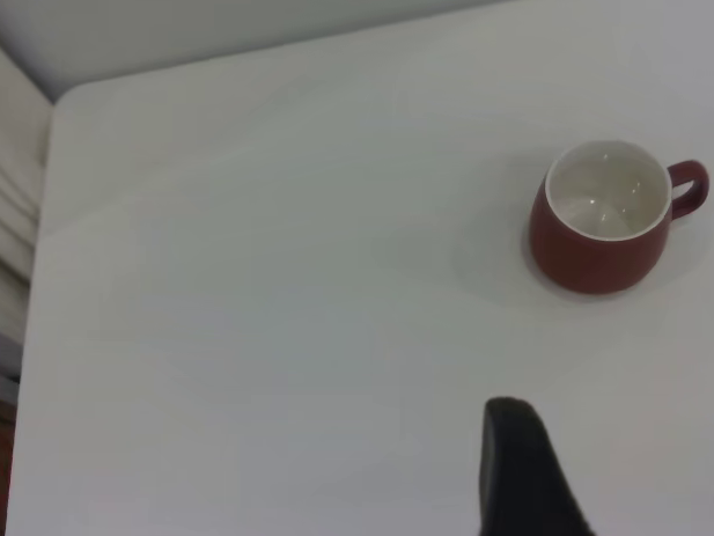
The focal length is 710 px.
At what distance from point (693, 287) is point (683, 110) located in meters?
0.16

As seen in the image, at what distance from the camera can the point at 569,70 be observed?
2.010ft

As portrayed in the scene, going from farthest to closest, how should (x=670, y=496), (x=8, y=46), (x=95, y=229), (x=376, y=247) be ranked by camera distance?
(x=8, y=46) > (x=95, y=229) > (x=376, y=247) > (x=670, y=496)

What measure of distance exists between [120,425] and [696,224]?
463mm

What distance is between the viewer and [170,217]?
62.3 centimetres

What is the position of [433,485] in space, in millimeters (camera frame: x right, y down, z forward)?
(53, 151, 489)

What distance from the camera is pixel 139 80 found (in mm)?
697

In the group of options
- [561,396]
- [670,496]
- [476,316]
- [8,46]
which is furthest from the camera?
[8,46]

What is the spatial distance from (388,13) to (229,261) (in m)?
0.28

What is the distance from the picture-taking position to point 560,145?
0.58 metres

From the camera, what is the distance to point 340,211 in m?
0.59

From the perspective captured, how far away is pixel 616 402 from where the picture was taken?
0.49 m

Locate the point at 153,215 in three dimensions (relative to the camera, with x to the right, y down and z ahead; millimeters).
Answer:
(-178, -46, 627)

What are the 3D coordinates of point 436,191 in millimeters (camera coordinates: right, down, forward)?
(66, -63, 587)

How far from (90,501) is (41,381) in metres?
0.11

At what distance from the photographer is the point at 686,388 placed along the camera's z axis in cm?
48.6

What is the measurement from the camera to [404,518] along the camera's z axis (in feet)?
1.59

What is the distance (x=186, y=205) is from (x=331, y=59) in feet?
0.63

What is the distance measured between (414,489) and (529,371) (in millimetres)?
117

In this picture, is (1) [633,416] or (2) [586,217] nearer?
(1) [633,416]

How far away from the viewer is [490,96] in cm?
61.6

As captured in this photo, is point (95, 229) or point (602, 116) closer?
point (602, 116)

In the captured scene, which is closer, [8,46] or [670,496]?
[670,496]
